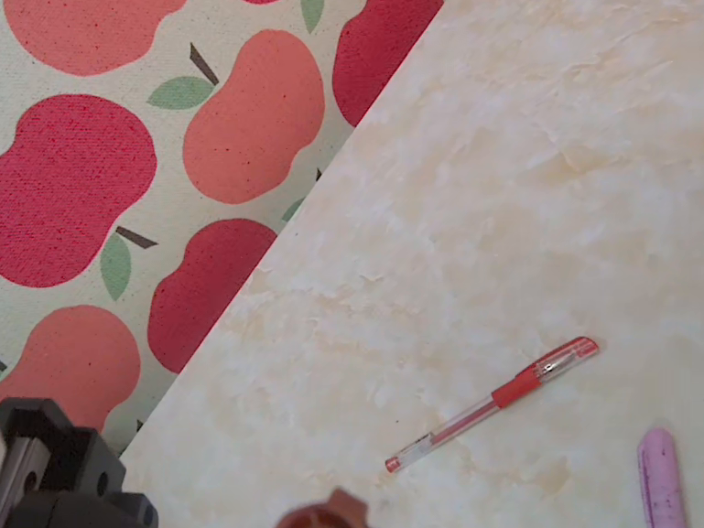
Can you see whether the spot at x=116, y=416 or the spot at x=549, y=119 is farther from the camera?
The spot at x=116, y=416.
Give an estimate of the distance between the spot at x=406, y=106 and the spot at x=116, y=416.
44.4 centimeters.
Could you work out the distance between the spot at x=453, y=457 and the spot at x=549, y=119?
25.3 centimeters.
